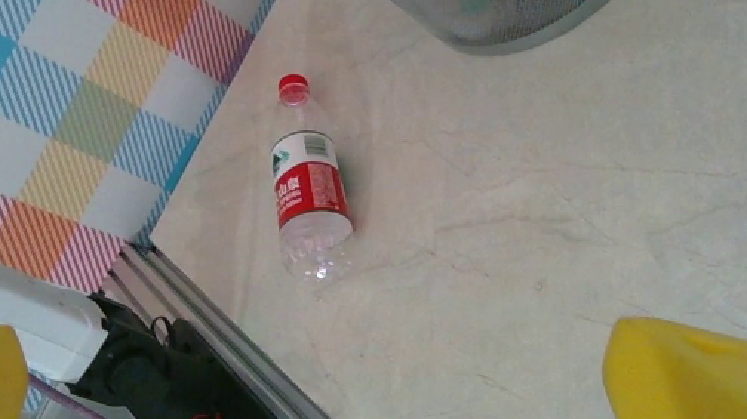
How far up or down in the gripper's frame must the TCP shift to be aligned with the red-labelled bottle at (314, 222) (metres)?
0.207 down
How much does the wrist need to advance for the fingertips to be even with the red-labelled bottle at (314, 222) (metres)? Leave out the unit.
0.331
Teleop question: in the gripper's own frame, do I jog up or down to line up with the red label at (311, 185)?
down
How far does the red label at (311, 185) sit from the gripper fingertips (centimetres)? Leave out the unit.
40.8
